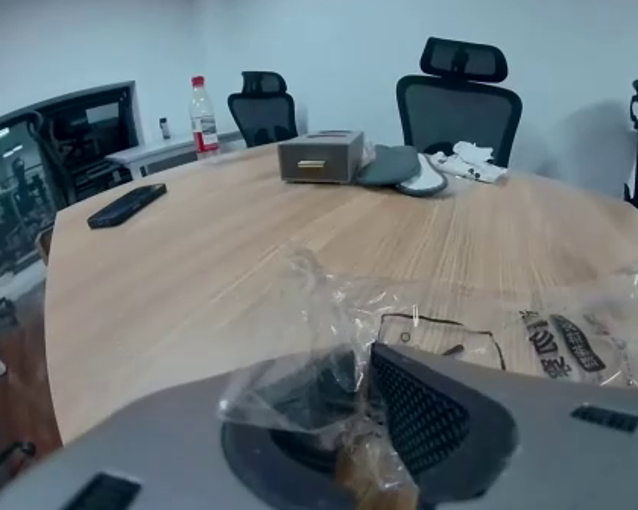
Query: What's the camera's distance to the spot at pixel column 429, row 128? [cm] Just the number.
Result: 74.8
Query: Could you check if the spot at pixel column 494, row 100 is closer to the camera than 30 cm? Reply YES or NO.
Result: NO
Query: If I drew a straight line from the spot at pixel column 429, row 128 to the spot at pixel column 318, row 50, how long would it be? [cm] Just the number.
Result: 119.2
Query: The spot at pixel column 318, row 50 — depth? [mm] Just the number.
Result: 1289
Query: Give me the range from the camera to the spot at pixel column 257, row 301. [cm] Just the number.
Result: 16.1
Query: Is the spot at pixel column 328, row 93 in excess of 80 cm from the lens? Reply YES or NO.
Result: YES
